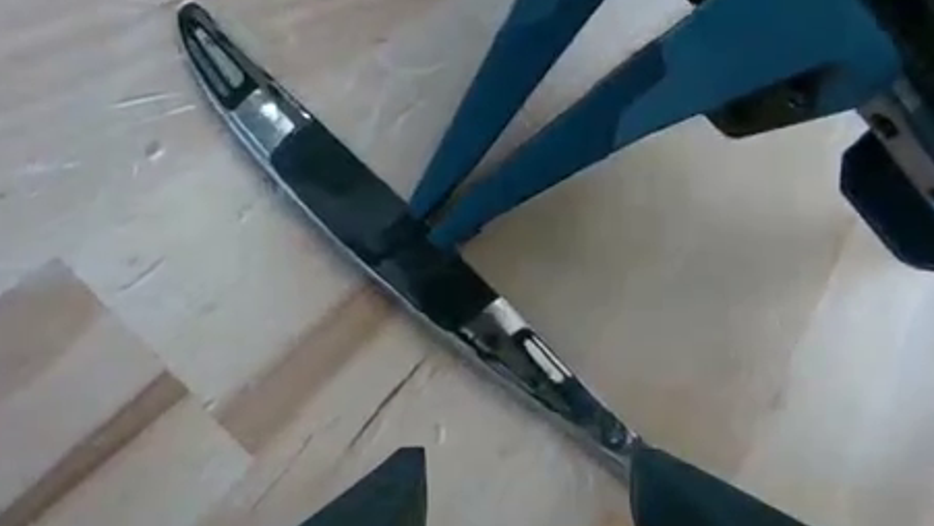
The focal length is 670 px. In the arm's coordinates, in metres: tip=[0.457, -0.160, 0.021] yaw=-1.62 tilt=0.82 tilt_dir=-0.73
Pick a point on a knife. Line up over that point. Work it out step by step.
Knife: at (353, 208)
Spot straight below the gripper: (452, 485)
Error right in the image ≈ -0.025 m
Error up in the image ≈ 0.051 m
Image right, in the arm's axes = (cos(yaw), sin(yaw)) = (cos(-1.62), sin(-1.62)) = (-0.049, -0.999)
Image up, in the arm's axes = (-sin(yaw), cos(yaw)) = (0.999, -0.049)
Move = error right × image right + error up × image up = -0.025 × (-0.049, -0.999) + 0.051 × (0.999, -0.049) = (0.052, 0.022) m
Goal = tip + move = (0.457, -0.160) + (0.052, 0.022) = (0.509, -0.138) m
Length of the move = √(0.052² + 0.022²) = 0.056 m
Lined up before moving (within 0.02 m)? 0.056 ≥ 0.02, so no
